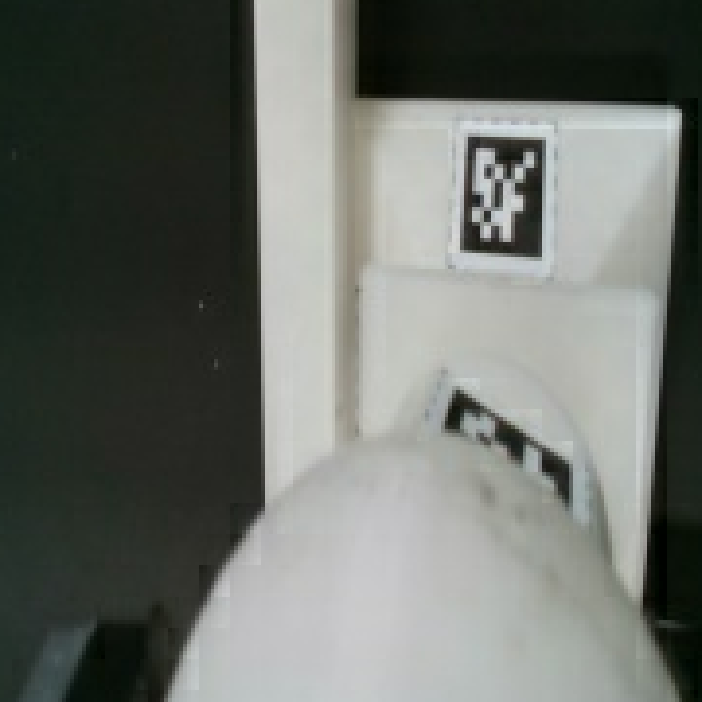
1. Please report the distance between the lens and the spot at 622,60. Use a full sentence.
The camera is separated from the spot at 622,60 by 16.7 centimetres.
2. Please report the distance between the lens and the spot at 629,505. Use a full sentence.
Seen from the camera, the spot at 629,505 lies at a depth of 12.2 centimetres.
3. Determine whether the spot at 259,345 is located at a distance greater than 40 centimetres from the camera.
nope
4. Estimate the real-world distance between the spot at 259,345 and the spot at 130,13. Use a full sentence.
The Euclidean distance from the spot at 259,345 to the spot at 130,13 measures 7.1 centimetres.
